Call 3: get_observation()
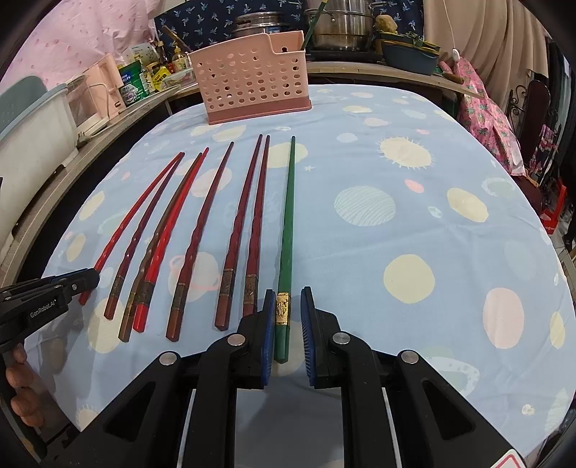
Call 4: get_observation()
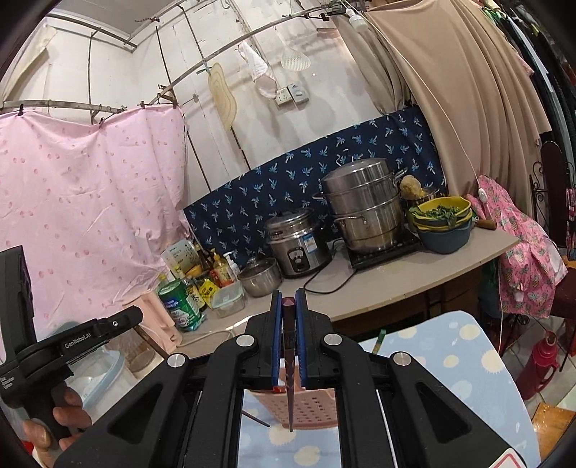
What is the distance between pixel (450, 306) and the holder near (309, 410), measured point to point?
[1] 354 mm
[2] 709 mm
2
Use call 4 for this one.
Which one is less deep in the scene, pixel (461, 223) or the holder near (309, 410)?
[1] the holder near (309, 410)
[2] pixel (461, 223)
1
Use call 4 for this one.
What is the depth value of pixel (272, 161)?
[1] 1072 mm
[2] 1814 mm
1
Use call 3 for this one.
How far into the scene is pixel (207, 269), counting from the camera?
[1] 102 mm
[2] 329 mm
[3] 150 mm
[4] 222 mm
3
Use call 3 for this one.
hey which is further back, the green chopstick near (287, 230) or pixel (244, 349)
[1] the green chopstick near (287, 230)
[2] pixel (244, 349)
1
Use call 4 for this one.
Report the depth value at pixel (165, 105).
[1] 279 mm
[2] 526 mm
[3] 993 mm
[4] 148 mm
3
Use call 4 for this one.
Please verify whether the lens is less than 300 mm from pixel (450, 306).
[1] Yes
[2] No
2
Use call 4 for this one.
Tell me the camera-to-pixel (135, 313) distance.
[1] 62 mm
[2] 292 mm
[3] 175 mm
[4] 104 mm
3
